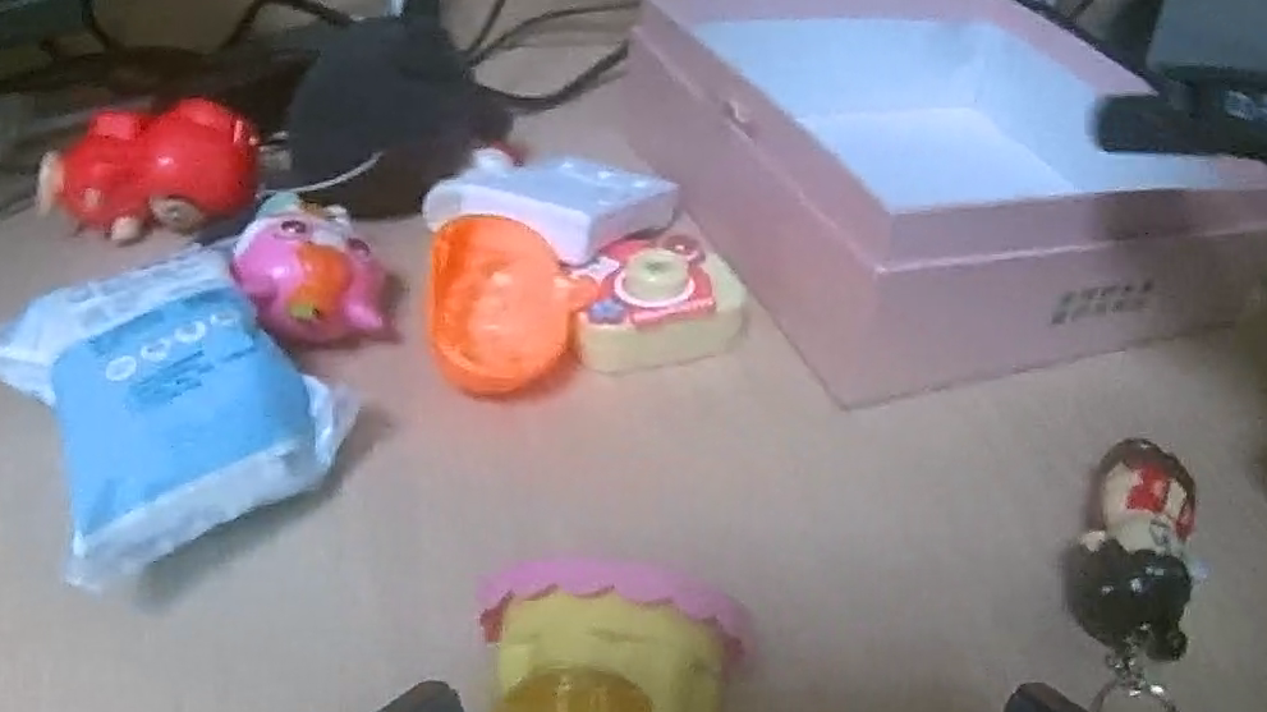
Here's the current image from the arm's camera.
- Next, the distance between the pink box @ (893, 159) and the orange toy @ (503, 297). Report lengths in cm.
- ~20.8cm
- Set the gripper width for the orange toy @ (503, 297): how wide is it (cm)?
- ~4.4cm
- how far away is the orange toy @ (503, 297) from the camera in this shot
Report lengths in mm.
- ~261mm
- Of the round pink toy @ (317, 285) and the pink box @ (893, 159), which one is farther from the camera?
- the pink box
